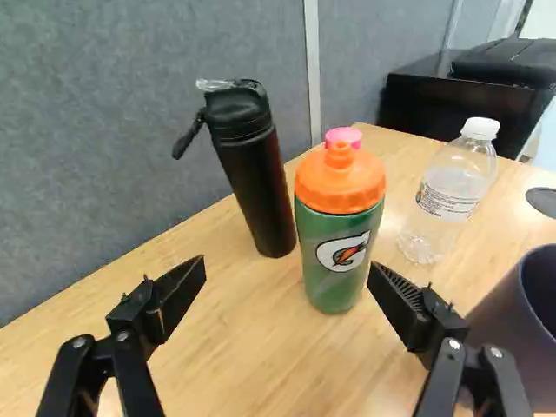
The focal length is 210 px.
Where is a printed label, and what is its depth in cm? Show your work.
Position in the image: (445, 204)
Edges: (441, 218), (448, 194)
Apparent size = √((448 − 441)² + (218 − 194)²) = 25 px
Actual size ≈ 3.0 cm
Distance from the camera = focal length × actual size ÷ apparent size = 210 × 3.0 ÷ 25 = 25.2 cm
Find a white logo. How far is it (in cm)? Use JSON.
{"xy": [343, 252], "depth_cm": 17.4}
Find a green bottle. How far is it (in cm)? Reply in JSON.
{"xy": [334, 291], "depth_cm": 22.9}
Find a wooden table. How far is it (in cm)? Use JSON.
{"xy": [235, 348], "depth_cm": 26.3}
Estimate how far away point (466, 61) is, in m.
0.585
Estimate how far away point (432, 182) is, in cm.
23.8
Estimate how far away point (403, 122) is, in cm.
77.1
